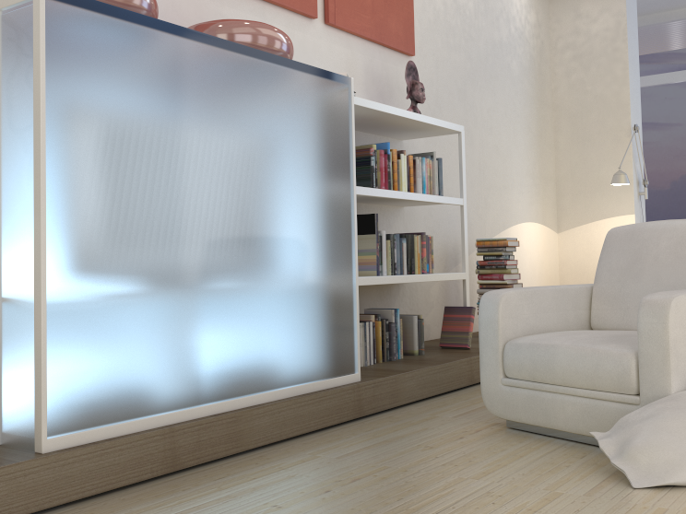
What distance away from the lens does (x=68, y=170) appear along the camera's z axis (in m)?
2.47

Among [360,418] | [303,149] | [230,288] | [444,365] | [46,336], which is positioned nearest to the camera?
[46,336]

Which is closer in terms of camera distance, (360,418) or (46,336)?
(46,336)

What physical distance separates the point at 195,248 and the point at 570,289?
175cm

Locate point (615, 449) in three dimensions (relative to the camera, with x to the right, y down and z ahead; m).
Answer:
(0.88, 0.62, 2.69)

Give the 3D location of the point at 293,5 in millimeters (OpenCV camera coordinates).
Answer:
(-272, -1385, 4450)

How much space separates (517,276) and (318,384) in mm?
2720

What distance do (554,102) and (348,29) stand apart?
348 cm

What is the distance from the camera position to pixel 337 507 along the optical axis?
2.38 meters

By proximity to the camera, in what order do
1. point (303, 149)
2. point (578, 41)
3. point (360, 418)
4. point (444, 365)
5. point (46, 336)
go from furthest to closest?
point (578, 41)
point (444, 365)
point (360, 418)
point (303, 149)
point (46, 336)

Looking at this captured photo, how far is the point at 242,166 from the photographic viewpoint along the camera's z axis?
312cm

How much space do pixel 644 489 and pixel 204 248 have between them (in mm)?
1643

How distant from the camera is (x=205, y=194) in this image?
2.95 m

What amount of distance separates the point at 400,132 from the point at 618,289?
75.7 inches

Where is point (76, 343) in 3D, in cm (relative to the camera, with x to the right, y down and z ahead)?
(-81, 26, 248)

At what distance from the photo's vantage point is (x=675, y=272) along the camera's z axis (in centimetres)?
343

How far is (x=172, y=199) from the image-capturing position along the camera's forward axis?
9.25 ft

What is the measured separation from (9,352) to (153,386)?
0.48 meters

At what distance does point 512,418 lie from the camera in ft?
11.2

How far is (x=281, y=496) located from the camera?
2.49m

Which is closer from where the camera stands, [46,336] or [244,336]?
[46,336]

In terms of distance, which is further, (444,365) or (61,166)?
(444,365)

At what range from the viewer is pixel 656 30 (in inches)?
397
